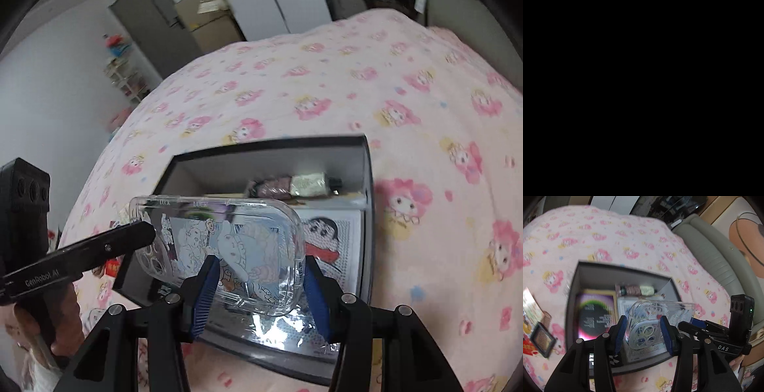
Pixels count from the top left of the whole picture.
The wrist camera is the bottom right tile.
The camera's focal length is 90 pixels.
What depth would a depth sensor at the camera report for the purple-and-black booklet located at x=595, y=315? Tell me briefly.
19.4 cm, roughly.
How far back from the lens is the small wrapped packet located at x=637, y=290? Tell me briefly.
Maybe 29.1 cm.
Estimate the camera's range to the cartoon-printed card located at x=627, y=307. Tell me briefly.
25.1 cm, roughly.
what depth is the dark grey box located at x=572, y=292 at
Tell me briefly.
About 15.0 cm.
